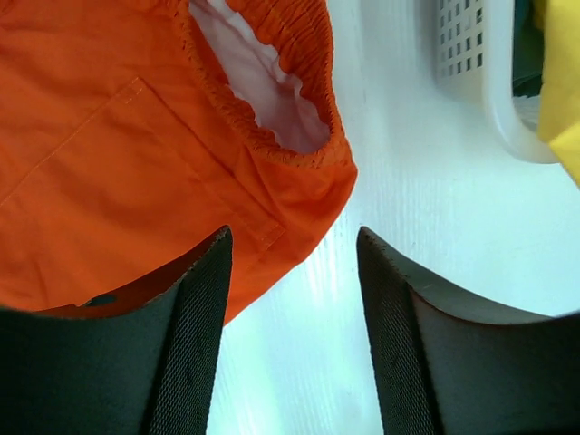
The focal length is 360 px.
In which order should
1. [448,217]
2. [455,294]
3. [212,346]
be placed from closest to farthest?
[455,294] → [212,346] → [448,217]

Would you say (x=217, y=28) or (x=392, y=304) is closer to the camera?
(x=392, y=304)

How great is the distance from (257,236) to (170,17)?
16.2cm

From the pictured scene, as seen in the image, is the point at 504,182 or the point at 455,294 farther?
the point at 504,182

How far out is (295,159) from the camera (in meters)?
0.21

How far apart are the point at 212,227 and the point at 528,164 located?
0.28 metres

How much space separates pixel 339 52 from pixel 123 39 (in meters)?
0.16

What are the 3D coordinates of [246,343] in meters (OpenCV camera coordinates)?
(-0.037, 0.103, 0.297)

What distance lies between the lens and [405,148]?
29.5 cm

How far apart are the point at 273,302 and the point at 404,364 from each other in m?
0.21

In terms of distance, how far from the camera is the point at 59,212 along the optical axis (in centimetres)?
24.1

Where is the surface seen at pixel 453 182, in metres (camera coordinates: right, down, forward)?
(0.143, -0.034, 0.306)

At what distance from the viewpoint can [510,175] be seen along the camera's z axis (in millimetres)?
312

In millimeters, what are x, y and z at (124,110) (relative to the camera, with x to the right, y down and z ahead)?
(-114, -77, 240)

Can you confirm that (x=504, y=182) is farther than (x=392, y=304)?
Yes

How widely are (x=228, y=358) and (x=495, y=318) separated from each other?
0.875 ft

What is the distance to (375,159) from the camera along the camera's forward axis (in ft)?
0.96

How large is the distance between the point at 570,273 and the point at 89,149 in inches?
17.15

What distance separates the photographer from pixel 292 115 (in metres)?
0.25

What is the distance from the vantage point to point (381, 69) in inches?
11.14

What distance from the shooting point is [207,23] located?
23.2cm

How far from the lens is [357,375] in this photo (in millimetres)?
318

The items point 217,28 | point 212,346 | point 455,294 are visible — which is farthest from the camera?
point 217,28
